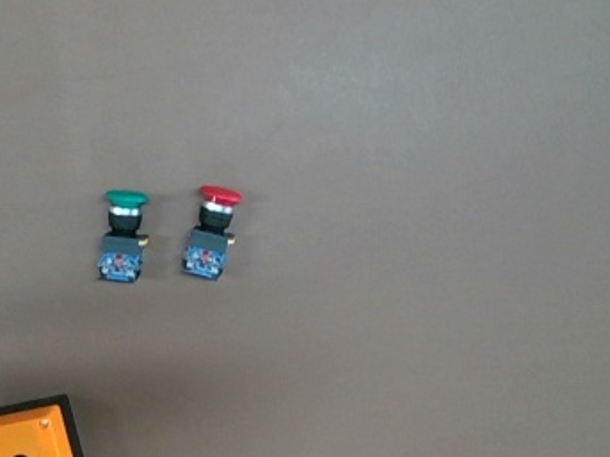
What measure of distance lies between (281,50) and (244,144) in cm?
8.8

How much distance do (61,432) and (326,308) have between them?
0.264m

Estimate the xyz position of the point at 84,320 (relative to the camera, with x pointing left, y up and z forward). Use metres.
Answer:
(0.205, -0.086, 0.619)

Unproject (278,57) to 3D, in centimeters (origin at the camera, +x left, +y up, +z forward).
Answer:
(2.5, 14.9, 61.2)

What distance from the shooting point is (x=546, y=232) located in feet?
2.130

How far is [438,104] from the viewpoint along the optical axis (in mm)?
629

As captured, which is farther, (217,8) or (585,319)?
(585,319)

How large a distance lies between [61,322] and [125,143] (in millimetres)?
177

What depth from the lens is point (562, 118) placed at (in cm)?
64.0

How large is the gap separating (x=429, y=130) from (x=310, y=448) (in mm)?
314

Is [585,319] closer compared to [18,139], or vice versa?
[18,139]

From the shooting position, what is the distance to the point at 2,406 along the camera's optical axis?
61.9 centimetres

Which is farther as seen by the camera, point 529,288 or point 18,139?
point 529,288

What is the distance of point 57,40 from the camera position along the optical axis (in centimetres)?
59.3

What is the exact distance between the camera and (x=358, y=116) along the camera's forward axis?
0.624 metres

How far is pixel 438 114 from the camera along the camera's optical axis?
630mm

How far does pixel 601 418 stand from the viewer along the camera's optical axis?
26.46 inches

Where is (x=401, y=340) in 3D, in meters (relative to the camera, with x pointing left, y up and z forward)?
(-0.087, -0.104, 0.647)

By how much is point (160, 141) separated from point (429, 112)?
23.9 cm

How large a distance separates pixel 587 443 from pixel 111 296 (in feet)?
1.538

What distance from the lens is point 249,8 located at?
0.606 meters
